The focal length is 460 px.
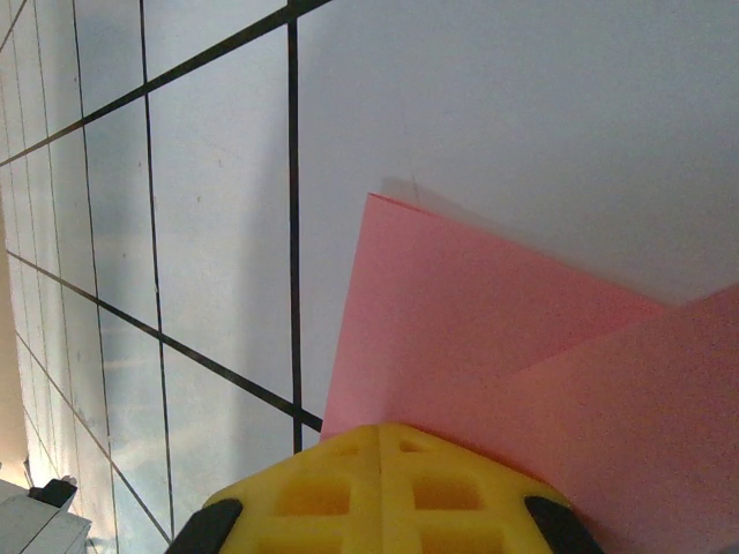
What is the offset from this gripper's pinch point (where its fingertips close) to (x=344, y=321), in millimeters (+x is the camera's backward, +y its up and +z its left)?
(-7, 26, 7)

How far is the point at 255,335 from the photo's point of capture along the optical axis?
13.4cm

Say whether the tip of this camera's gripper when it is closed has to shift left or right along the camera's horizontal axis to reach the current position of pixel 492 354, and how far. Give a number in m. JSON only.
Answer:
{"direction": "right", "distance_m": 0.018}

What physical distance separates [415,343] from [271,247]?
5.5 cm

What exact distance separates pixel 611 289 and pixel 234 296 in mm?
109

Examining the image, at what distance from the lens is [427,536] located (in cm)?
5.7

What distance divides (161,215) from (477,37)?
145 millimetres

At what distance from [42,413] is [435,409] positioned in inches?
21.17

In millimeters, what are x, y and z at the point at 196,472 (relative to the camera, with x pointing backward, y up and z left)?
(-179, -76, 68)

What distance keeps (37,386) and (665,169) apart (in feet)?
1.928

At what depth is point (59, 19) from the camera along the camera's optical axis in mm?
262

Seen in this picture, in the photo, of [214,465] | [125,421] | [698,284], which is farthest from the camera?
[125,421]

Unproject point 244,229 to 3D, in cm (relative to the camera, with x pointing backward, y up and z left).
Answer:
(-13.2, 1.5, 3.6)

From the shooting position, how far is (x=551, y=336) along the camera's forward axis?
0.067 metres

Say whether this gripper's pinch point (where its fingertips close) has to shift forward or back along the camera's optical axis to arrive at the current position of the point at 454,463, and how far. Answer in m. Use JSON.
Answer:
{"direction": "back", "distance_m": 0.020}

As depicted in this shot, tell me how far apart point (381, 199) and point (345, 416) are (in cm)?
4.8

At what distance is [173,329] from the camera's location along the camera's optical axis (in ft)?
0.593

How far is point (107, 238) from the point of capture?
23.5 cm

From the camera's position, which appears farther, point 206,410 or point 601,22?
point 206,410

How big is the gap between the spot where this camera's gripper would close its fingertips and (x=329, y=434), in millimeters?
18

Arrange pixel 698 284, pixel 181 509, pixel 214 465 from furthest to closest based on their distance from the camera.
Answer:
pixel 181 509, pixel 214 465, pixel 698 284

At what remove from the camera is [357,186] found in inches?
3.79

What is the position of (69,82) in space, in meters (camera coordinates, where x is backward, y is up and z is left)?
(-0.259, 0.114, 0.172)

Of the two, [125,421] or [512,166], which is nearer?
[512,166]

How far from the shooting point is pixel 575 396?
2.56 inches

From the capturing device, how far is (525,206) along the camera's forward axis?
0.230 feet

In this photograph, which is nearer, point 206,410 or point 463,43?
point 463,43
